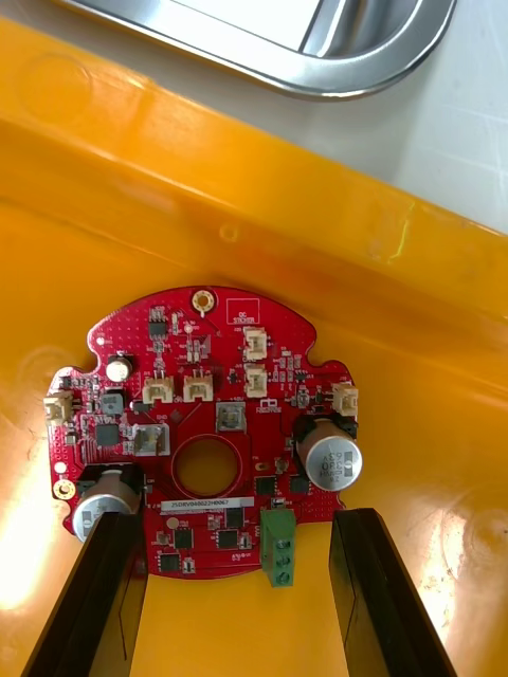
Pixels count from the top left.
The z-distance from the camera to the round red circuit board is 12.3 centimeters.
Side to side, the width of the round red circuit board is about 8.5 centimeters.
